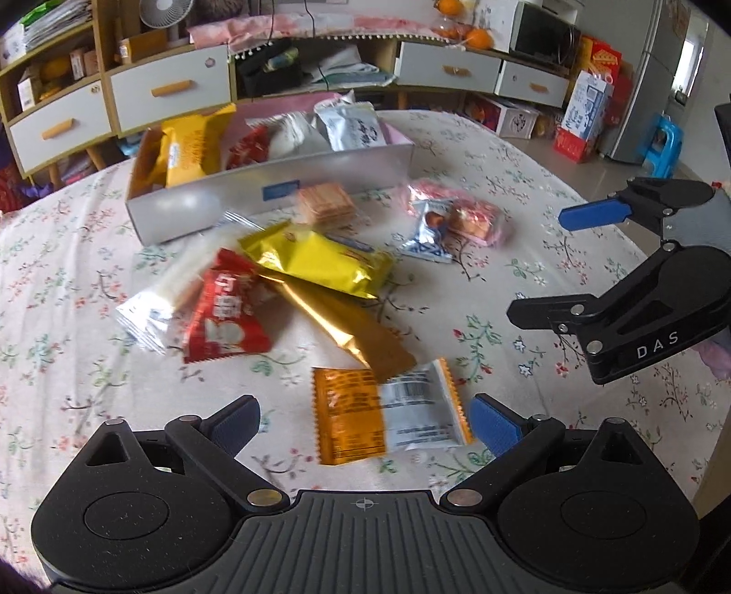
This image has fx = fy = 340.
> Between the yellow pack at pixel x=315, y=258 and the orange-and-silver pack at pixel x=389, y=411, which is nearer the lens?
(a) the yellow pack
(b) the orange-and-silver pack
b
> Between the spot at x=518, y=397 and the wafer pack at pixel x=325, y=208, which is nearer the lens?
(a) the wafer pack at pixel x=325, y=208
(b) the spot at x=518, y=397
b
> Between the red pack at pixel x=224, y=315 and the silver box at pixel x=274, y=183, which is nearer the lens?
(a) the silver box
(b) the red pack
b
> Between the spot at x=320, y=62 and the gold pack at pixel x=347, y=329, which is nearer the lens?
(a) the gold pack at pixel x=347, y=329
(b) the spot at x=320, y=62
a
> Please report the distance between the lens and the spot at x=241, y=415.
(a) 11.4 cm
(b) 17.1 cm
a
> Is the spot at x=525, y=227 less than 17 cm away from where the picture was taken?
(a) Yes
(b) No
b
